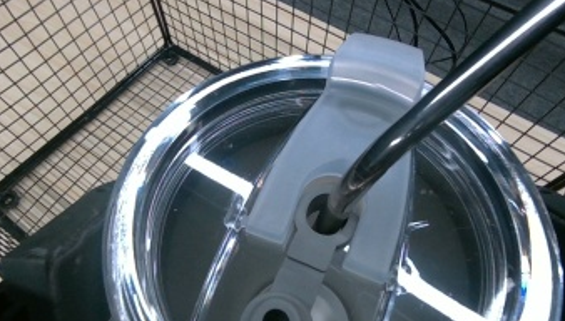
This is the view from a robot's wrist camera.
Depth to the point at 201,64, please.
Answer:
339 mm
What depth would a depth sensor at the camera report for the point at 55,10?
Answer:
357 mm
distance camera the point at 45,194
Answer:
277 mm
